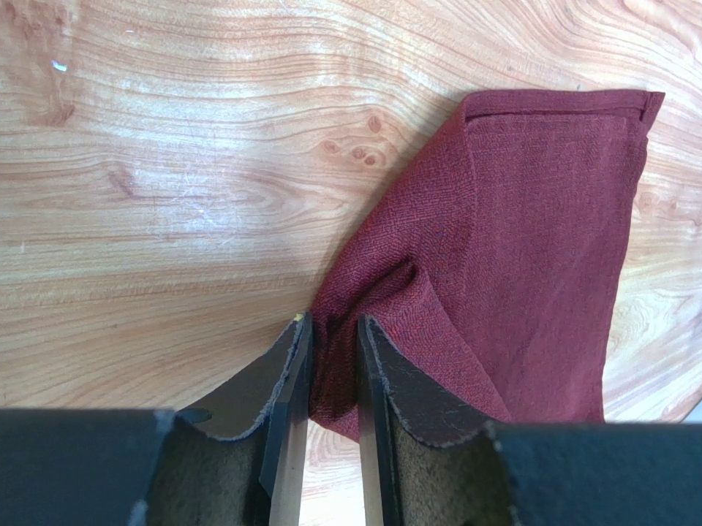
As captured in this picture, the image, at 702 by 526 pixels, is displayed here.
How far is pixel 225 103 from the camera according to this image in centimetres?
12.1

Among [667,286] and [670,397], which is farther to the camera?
[670,397]

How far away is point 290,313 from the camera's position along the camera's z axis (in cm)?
15.0

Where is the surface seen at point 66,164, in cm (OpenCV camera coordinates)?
(-6.3, -2.2, 10.2)

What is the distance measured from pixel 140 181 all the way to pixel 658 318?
0.39 meters

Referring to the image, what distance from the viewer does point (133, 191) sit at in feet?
0.37

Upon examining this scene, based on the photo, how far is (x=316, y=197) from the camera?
146mm

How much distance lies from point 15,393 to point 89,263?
0.03 meters

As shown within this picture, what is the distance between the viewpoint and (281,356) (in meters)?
0.10

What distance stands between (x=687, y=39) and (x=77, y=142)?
32.6 centimetres

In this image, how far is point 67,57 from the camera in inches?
3.85

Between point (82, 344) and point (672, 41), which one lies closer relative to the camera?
point (82, 344)

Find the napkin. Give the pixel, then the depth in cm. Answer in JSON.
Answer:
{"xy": [521, 252], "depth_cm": 21.5}

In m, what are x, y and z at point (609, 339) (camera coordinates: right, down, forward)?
(0.170, 0.050, 0.316)

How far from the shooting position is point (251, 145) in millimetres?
128

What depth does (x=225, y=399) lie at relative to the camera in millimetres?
81

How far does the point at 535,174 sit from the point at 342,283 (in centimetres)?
11.0

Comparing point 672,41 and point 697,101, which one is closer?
point 672,41
